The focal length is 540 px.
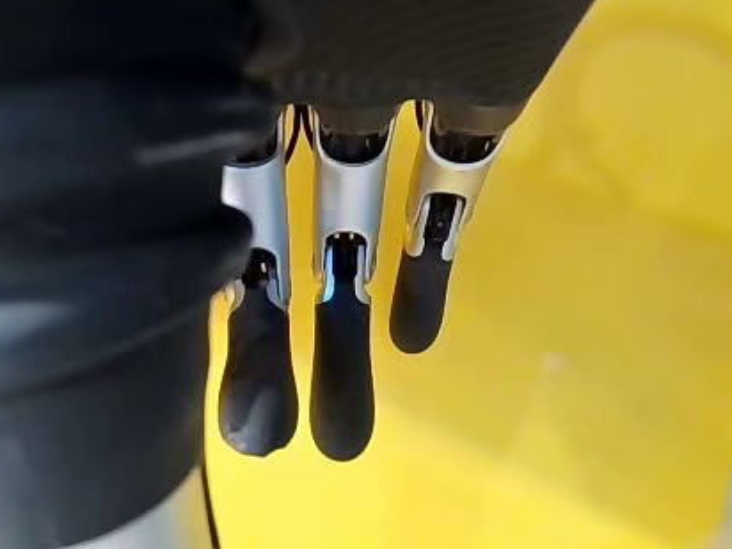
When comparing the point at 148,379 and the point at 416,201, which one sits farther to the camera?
the point at 416,201

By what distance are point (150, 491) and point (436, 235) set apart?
0.10 meters

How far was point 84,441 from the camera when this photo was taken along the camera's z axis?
0.05 m

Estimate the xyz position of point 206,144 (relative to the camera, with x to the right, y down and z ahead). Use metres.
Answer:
(-0.016, -0.013, 0.051)

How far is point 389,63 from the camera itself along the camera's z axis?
0.07m

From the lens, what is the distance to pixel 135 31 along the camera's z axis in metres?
0.04

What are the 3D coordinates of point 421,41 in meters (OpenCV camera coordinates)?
(0.007, -0.029, 0.068)

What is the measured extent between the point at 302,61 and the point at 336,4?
0.039 feet

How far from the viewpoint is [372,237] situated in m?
0.13

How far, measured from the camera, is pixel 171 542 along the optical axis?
6.1cm

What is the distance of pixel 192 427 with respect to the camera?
0.06 meters

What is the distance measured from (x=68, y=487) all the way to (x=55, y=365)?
0.01m

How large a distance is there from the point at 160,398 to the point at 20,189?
0.03 m

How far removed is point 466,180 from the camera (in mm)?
124

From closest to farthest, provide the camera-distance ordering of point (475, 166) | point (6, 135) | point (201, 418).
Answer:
1. point (6, 135)
2. point (201, 418)
3. point (475, 166)

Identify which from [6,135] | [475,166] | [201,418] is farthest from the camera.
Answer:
[475,166]

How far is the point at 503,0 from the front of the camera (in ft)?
0.21

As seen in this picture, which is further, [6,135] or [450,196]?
[450,196]

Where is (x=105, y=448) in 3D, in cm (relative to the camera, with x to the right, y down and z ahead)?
(-2.7, 1.8, 5.3)

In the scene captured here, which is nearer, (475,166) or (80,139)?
(80,139)

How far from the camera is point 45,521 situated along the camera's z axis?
0.05 metres

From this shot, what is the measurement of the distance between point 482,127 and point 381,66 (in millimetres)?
42
